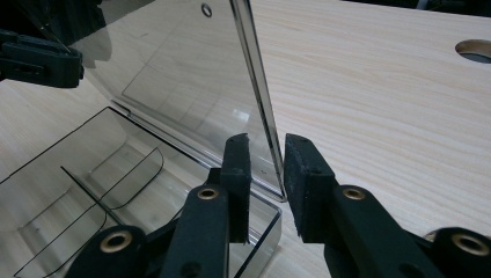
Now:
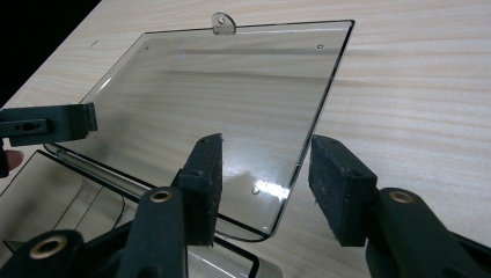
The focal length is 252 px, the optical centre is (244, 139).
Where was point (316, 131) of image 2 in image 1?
hidden
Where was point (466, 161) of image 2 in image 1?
[406, 202]
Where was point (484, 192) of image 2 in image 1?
[411, 222]
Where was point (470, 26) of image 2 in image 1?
[430, 122]
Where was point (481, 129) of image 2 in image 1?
[419, 185]
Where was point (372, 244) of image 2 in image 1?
on the gripper
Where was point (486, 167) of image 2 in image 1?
[416, 208]
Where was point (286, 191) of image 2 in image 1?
hidden
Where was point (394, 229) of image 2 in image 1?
on the gripper
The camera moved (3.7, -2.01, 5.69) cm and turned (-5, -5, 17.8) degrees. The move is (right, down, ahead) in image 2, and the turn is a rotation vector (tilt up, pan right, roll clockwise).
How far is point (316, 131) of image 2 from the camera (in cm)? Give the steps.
Match in image 1: hidden, so can't triangulate
Depth by eye ~ 15.0 cm
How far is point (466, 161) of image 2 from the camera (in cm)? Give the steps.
Match in image 1: (406, 202)
Lens distortion: small
With the camera's turn undone = (406, 202) rotated by (5, 5, -17.8) degrees = (446, 124)
Shift in y = 124 - 161 = -37 px
Pixels from centre = 124 - 139 = -15 px
Depth = (focal length * move down - pixels from centre * move ahead) / shift = (252 * (-2.01) - (-15) * 5.69) / (-37) = (-506.52 - (-85.35)) / (-37) = -421.17 / (-37) = 11.4 cm
